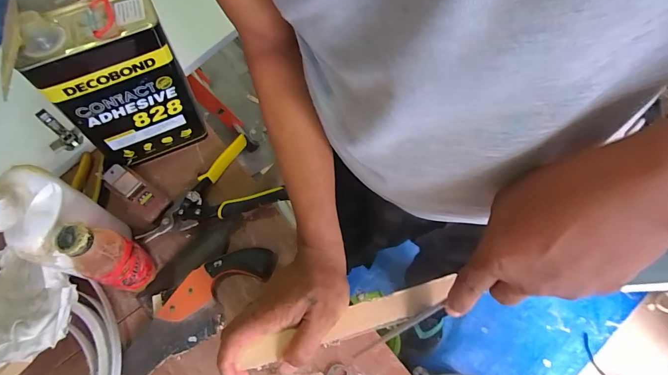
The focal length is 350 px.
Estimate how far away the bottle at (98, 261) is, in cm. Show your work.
Edges: (55, 237), (155, 276)
Actual span: about 13.1 cm
Apparent span = sqrt((155 - 55)^2 + (276 - 237)^2) = 107 px
Distance from the camera = focal length * actual span / apparent span = 350 * 13.1 / 107 = 42.9 cm
